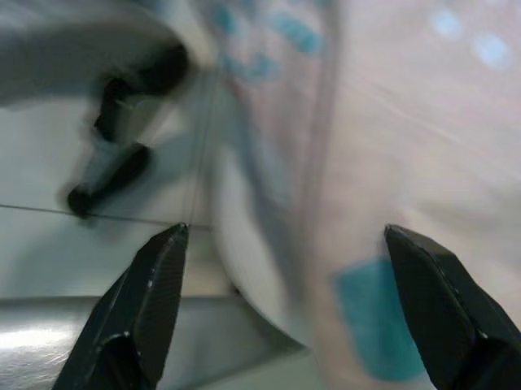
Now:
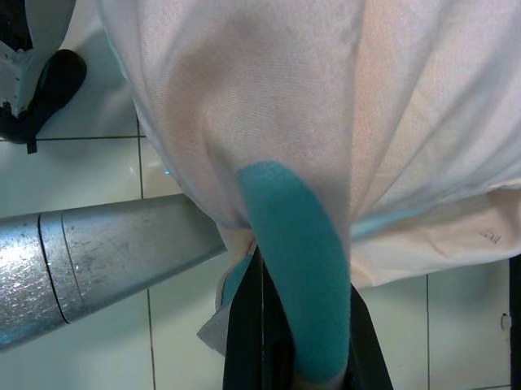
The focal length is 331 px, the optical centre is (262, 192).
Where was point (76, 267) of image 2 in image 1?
hidden
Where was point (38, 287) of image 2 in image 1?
hidden
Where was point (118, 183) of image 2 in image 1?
hidden
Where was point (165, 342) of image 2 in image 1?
out of view
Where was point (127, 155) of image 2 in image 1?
hidden
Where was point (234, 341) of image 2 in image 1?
on the gripper
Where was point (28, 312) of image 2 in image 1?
out of view
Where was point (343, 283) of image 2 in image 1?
on the gripper
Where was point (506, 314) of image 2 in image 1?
out of view
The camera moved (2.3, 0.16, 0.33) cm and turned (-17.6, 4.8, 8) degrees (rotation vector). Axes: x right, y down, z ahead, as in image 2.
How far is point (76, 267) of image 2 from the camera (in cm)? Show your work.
Same point in image 1: hidden, so can't triangulate
Estimated depth ~ 20.1 cm
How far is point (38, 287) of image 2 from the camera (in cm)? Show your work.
Same point in image 1: hidden, so can't triangulate
Estimated depth ~ 19.3 cm
